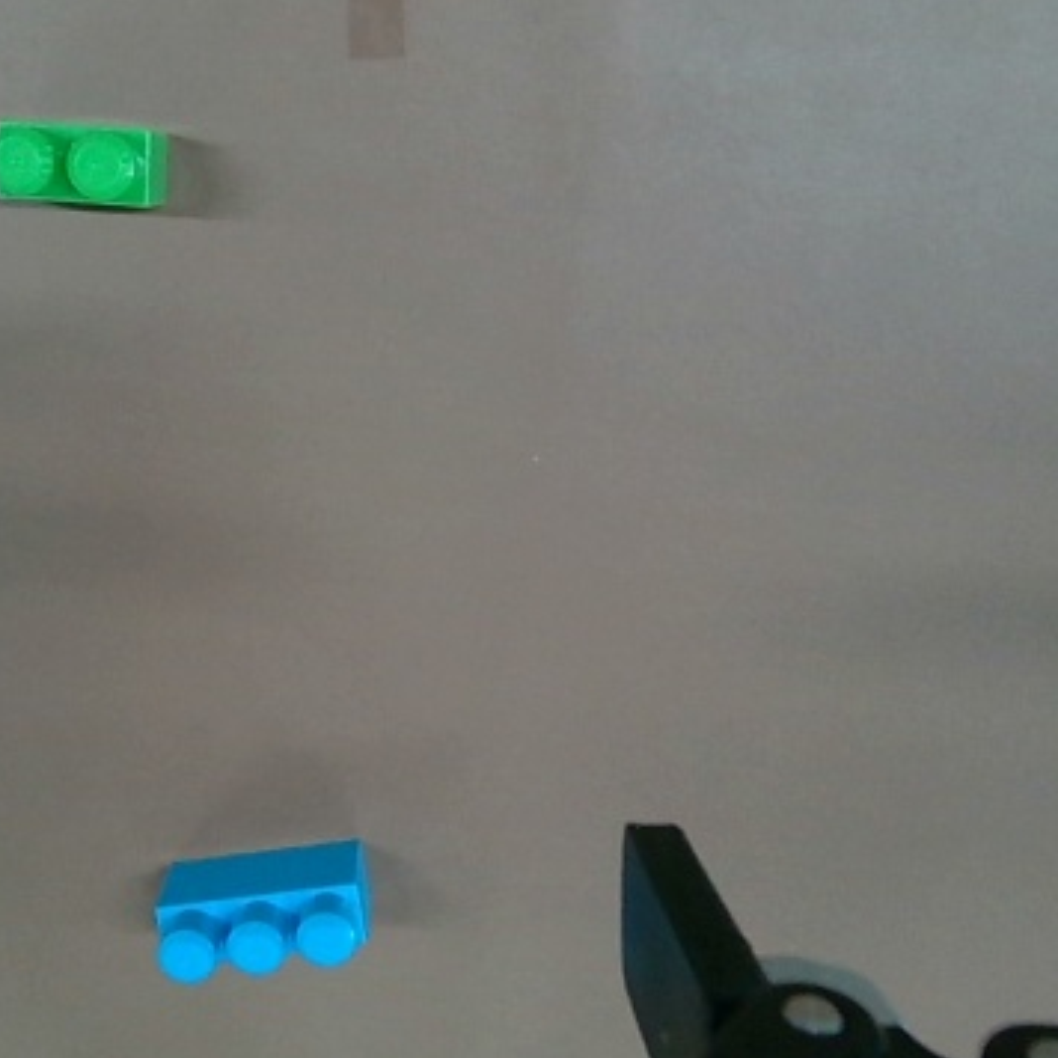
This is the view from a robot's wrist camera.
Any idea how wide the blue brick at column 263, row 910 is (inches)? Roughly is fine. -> Around 2 in, I'd say.
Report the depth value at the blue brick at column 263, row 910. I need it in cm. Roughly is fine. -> Looks like 52 cm.
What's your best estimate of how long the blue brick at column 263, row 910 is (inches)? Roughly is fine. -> Roughly 4 in at its longest.
